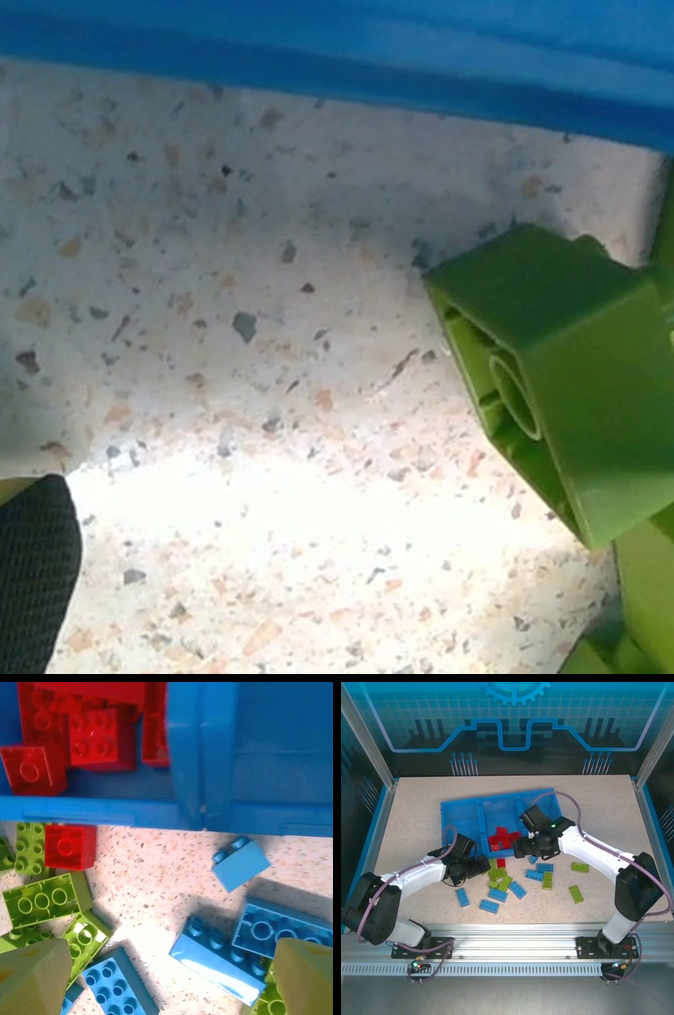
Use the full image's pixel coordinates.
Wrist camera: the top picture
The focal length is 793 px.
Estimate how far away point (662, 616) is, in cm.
12.7
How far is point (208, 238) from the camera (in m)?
0.106
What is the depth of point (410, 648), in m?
0.132
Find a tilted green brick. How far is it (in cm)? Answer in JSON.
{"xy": [577, 378], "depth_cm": 9.3}
